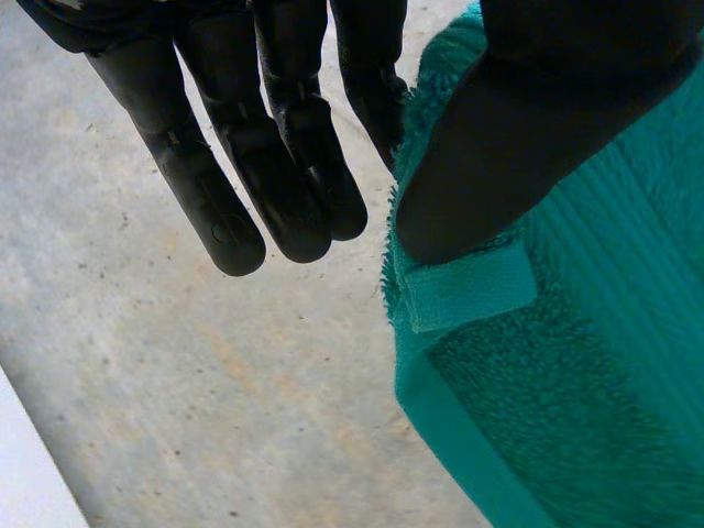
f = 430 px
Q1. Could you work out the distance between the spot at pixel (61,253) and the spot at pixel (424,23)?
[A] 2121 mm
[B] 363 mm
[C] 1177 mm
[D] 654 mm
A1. D

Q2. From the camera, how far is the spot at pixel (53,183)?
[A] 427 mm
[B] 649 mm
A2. B

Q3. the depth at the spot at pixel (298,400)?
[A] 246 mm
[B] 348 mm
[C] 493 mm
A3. C

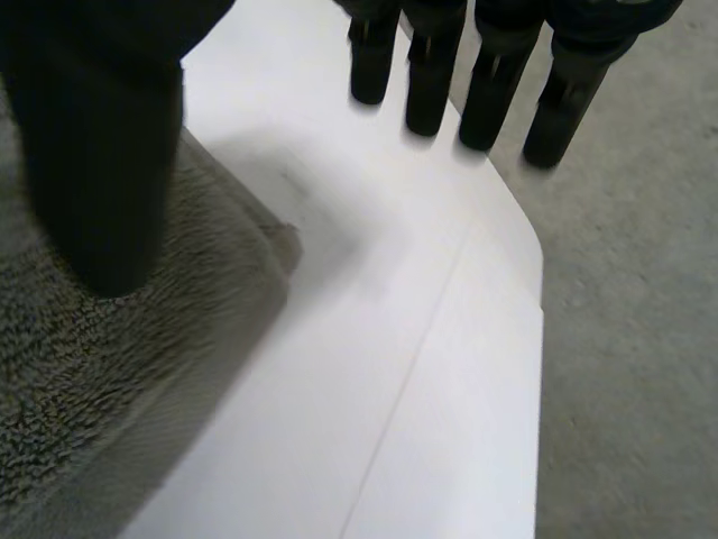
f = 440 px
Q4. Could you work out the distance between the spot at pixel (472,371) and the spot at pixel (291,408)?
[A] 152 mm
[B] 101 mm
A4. A

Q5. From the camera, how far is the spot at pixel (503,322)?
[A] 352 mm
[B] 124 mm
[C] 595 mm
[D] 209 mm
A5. A

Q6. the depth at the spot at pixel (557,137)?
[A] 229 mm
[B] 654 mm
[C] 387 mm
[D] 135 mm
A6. D

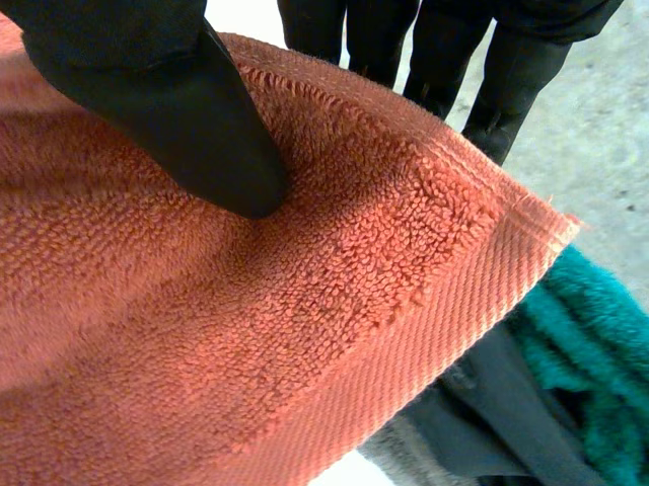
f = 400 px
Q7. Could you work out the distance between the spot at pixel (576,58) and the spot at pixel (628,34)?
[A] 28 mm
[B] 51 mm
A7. B

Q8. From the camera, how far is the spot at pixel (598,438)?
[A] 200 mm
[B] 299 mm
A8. A

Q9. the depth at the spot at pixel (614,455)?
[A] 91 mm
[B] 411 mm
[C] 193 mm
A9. C

